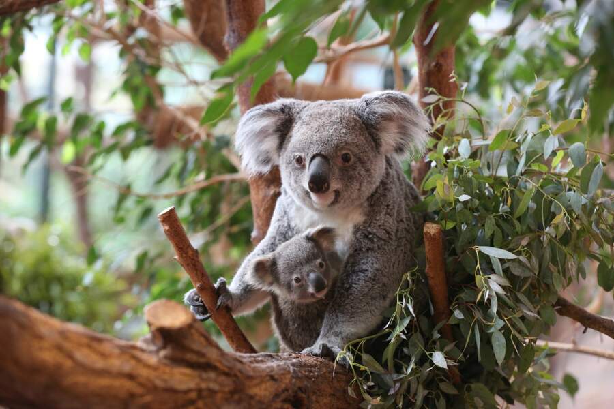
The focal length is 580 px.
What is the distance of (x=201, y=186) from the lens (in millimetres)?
3846

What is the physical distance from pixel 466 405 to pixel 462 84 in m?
1.44

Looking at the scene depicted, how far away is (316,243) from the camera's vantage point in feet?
9.09

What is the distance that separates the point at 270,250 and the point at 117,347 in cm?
164

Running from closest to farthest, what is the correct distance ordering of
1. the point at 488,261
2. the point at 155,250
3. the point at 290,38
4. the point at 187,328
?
1. the point at 290,38
2. the point at 187,328
3. the point at 488,261
4. the point at 155,250

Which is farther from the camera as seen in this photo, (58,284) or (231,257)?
(58,284)

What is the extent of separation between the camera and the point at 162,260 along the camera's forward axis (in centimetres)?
739

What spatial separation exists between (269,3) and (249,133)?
3048 mm

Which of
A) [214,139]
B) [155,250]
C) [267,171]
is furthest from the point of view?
[155,250]

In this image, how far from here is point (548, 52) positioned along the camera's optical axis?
4.23m

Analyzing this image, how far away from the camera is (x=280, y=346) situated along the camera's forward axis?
3051 mm

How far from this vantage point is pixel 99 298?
720cm

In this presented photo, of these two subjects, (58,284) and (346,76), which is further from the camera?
(346,76)

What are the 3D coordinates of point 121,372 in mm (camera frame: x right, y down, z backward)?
(-428, 387, -1330)

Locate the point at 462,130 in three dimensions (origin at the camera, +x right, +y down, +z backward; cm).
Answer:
(75, -35, -276)

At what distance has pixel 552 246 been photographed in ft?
7.43

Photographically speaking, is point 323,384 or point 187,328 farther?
point 323,384

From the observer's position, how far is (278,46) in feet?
3.52

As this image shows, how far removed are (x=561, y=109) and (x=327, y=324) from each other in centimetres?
174

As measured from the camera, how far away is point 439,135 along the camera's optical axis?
9.50 ft

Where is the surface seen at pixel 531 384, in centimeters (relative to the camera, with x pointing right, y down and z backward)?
(97, 78, -250)

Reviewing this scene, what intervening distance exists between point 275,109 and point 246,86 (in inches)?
15.3

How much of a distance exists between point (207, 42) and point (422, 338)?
9.30 feet
